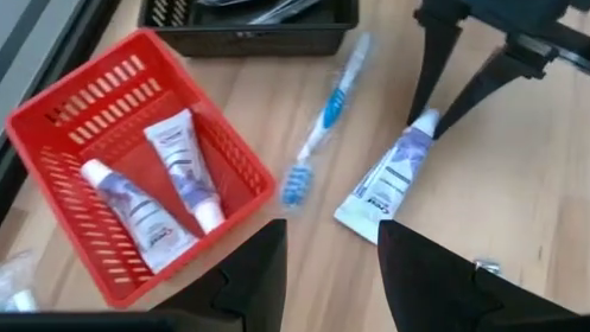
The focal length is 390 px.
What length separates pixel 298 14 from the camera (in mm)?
325

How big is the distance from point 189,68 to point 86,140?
9.7 cm

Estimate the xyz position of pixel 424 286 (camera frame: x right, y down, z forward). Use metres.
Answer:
(0.025, 0.024, 0.074)

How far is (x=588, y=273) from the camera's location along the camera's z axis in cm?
24.6

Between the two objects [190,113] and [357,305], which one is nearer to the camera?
[357,305]

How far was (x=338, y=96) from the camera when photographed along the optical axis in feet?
0.94

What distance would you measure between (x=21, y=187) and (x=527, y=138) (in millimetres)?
380

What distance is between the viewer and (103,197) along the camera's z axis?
0.26m

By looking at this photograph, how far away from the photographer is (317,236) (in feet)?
0.87

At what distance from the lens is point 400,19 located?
321 mm

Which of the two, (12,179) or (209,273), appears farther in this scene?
(12,179)

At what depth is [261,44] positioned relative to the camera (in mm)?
292

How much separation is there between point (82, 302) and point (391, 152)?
23.6 cm

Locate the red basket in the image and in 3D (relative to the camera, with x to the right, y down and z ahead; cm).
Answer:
(144,163), at (-11.3, -0.2, 28.9)

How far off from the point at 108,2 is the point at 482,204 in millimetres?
341

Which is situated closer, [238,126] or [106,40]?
[238,126]

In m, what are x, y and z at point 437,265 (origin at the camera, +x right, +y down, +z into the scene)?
(0.028, 0.019, 0.075)

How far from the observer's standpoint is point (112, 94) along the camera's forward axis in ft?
0.92
